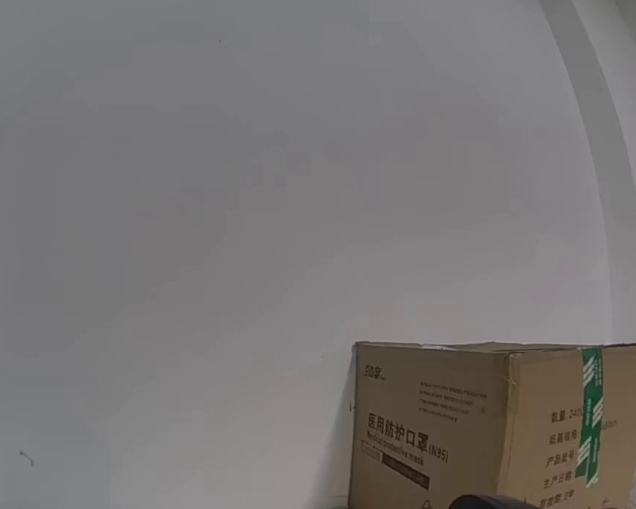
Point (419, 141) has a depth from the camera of 141.7 cm.
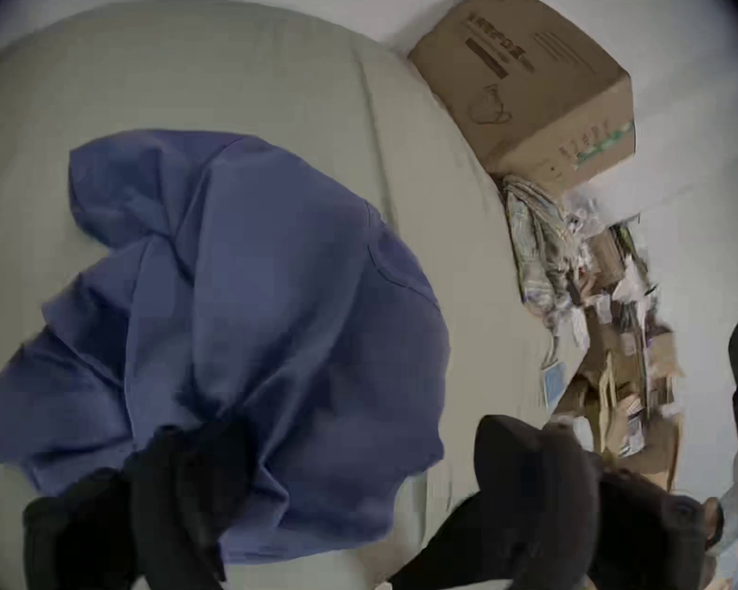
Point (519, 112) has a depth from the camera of 50.2 cm.
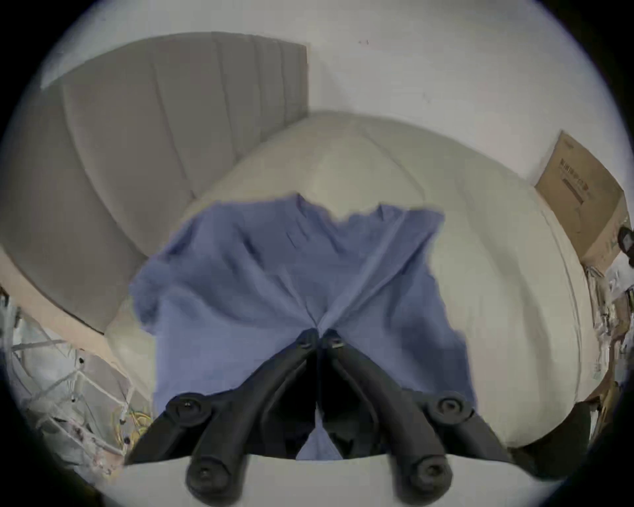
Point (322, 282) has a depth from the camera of 20.3 cm.
